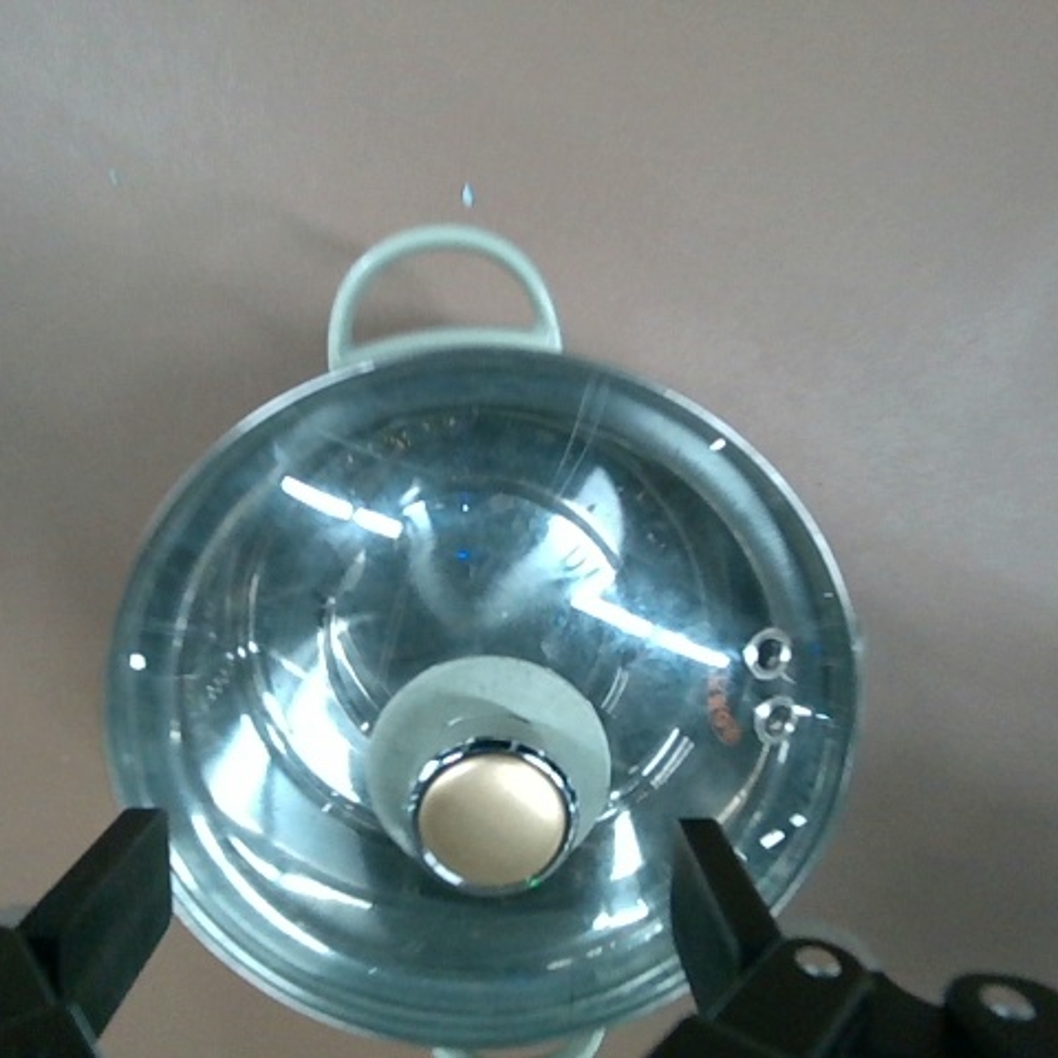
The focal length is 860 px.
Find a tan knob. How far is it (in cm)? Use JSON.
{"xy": [494, 816], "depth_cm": 21.7}
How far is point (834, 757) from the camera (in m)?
0.278
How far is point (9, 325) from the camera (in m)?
0.374
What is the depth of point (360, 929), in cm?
29.6
